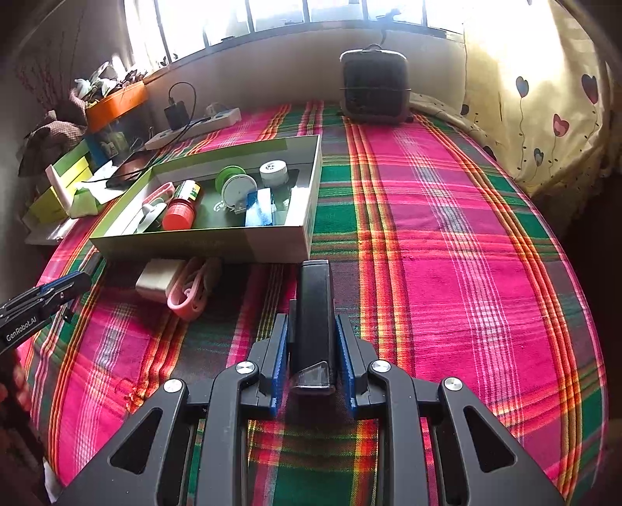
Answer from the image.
Input: Is the surface at [286, 253] or the black heater seen at [375, 90] the nearer one?
Output: surface at [286, 253]
Input: How far away does the surface at [178, 302] sit from the point where this was shot? Use millimeters.
Output: 146
Input: Straight-line distance, the black heater seen at [375, 90] to the surface at [440, 230]? Use millimeters.
Output: 280
